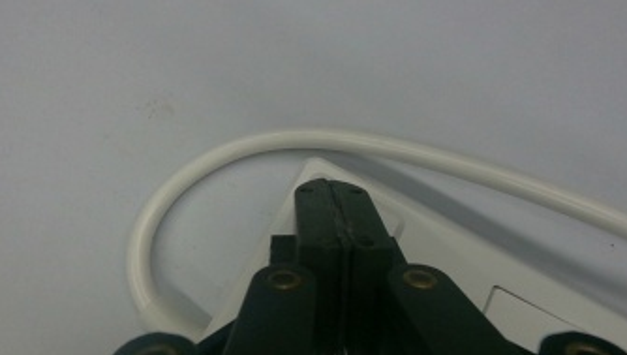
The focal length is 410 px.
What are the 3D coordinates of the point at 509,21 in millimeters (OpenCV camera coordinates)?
(75, -60, 163)

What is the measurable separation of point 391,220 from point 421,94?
61mm

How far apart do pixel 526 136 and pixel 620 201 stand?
0.123ft

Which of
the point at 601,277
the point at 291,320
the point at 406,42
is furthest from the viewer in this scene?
the point at 406,42

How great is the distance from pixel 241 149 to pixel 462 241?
7.3cm

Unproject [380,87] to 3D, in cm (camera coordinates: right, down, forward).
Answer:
(2.4, -3.3, 15.2)

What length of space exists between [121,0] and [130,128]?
5.5 centimetres

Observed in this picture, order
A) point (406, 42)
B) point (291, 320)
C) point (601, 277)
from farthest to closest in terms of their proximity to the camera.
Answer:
1. point (406, 42)
2. point (601, 277)
3. point (291, 320)

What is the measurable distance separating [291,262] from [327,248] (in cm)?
1.2

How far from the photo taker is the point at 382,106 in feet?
0.492

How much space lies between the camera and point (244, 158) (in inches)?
5.49

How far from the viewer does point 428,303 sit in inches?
2.61

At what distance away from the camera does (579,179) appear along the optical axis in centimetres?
14.6

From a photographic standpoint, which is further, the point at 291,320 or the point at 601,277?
the point at 601,277

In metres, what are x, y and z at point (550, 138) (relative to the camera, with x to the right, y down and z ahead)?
(0.084, -0.014, 0.150)

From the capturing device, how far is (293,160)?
13.9 centimetres

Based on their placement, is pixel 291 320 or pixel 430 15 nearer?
pixel 291 320

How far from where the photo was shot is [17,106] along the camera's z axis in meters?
0.142

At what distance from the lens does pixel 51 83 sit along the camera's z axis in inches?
5.73

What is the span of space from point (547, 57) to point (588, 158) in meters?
0.041

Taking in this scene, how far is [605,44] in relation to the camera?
16.2 centimetres

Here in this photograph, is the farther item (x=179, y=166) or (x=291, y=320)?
(x=179, y=166)

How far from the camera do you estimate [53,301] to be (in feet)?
0.408
